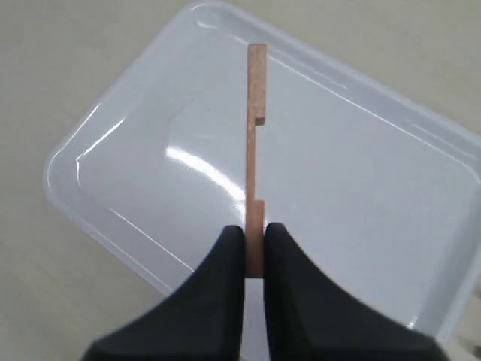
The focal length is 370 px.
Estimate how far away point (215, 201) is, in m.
0.241
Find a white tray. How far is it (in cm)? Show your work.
Pixel: (370, 177)
Edge pixels: (101, 97), (469, 293)
Apparent size = sqrt((469 - 101)^2 + (293 - 97)^2) = 417 px
Physical size ≈ 26.8 cm
Depth = focal length * physical size / apparent size = 370 * 26.8 / 417 = 23.8 cm
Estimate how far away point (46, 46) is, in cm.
28.5
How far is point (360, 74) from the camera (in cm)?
27.1
